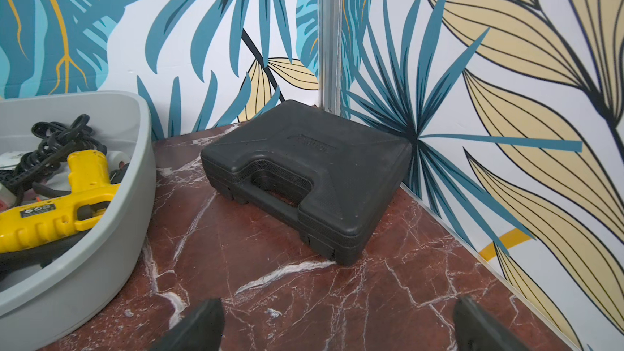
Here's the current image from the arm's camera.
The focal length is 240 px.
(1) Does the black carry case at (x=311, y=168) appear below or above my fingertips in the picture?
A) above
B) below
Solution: A)
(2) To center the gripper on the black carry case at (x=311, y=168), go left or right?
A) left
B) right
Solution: A)
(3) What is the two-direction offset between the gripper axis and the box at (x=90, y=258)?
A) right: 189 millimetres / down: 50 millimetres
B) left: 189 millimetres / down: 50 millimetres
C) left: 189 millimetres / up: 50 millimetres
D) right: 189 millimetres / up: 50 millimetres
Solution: B)
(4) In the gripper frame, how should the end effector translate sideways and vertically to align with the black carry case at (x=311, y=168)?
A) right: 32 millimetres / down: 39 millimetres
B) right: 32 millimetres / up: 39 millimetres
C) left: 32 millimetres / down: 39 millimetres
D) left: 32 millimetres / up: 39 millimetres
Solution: C)
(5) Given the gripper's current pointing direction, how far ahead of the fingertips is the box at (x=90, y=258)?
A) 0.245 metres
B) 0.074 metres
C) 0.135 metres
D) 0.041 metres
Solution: B)
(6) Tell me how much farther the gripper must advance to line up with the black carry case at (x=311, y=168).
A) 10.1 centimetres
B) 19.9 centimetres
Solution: B)
